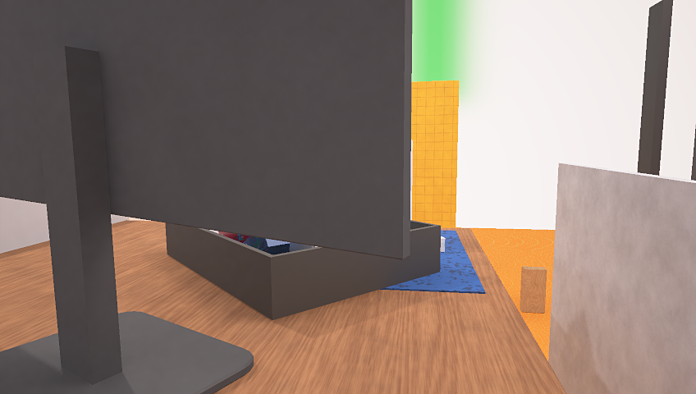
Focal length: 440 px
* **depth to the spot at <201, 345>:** 0.432 metres
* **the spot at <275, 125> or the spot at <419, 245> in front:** the spot at <275, 125>
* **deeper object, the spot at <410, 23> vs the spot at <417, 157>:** the spot at <417, 157>
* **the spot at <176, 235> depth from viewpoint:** 0.765 metres
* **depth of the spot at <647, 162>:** 1.943 metres
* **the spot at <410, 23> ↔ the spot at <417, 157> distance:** 2.627 metres
